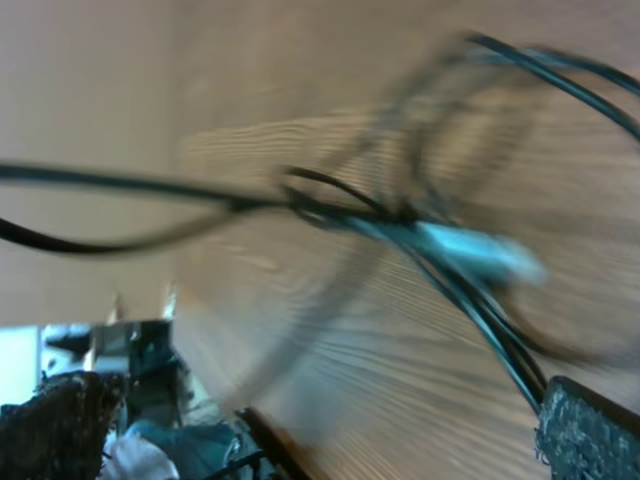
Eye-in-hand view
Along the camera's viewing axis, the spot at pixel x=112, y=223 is 826 millimeters out.
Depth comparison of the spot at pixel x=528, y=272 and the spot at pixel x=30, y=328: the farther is the spot at pixel x=30, y=328.
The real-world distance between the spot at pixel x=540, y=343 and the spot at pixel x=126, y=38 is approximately 849 millimeters.
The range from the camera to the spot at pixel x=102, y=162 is 802 millimeters.
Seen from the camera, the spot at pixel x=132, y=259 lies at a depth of 854 millimeters.
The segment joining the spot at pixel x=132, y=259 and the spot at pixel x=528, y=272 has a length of 781 millimeters.
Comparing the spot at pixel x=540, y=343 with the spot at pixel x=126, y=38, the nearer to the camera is the spot at pixel x=540, y=343.
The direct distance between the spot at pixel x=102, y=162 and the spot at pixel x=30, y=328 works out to 324 millimeters.
